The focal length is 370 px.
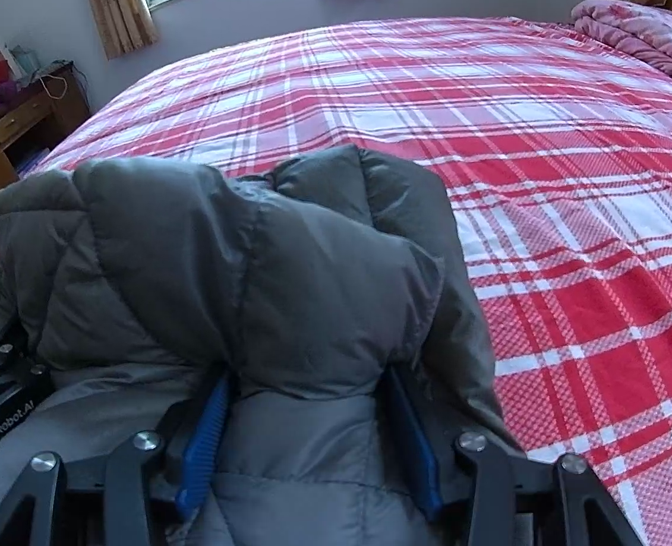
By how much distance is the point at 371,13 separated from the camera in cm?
151.2

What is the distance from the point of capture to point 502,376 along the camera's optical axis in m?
0.131

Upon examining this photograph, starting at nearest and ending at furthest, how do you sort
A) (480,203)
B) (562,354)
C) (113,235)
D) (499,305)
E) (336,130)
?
(113,235) → (562,354) → (499,305) → (480,203) → (336,130)

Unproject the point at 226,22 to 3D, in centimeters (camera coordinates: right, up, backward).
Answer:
(-53.7, 130.6, -150.3)

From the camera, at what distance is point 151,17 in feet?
4.599

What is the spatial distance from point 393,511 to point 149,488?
0.063 m

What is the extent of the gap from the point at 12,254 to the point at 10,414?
0.062 meters

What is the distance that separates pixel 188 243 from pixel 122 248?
22mm

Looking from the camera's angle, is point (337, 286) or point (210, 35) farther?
point (210, 35)

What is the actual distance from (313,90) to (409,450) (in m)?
0.419

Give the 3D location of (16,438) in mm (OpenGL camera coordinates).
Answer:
(-103, -55, -75)

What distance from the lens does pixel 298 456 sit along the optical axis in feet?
0.298

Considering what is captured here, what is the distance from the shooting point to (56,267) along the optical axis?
0.320 ft

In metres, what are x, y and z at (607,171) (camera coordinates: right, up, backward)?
(0.212, 0.079, -0.217)

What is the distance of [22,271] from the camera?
0.314 feet

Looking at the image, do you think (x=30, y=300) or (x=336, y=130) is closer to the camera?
(x=30, y=300)

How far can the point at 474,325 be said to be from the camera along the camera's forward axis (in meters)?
0.113

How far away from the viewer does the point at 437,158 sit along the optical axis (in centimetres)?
25.3

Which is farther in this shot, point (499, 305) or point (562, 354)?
point (499, 305)

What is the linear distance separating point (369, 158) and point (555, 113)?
0.287 m

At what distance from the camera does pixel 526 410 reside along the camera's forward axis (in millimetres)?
120

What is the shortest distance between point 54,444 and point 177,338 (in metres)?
0.055

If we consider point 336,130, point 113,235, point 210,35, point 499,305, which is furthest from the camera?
point 210,35
